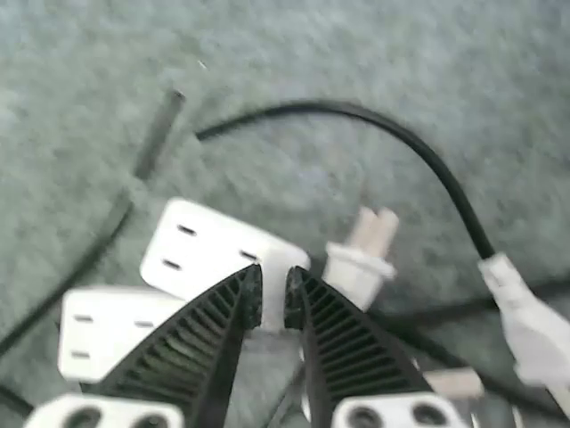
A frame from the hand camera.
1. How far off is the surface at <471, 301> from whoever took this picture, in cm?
Looks like 13.4 cm.
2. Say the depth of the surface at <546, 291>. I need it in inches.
That's 5.1 in.
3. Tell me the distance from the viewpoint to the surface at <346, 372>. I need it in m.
0.085 m from the camera.
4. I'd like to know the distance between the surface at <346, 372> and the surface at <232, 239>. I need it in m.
About 0.060 m, straight-line.
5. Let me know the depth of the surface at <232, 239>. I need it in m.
0.130 m or so.
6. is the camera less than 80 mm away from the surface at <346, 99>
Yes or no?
No
